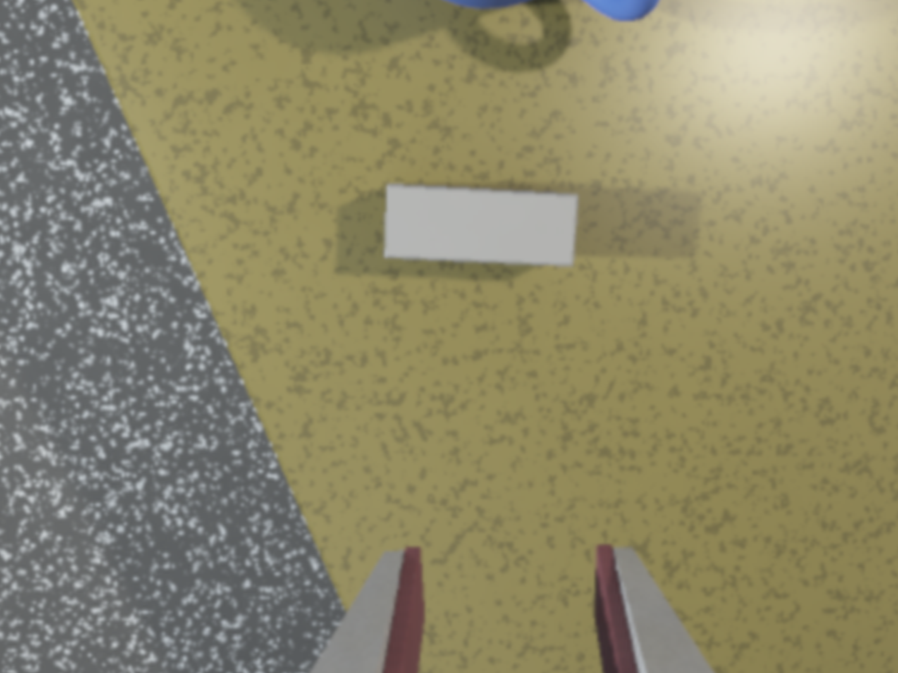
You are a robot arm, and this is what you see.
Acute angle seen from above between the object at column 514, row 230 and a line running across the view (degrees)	2°
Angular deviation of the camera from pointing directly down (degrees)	12°
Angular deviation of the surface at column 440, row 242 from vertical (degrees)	90°
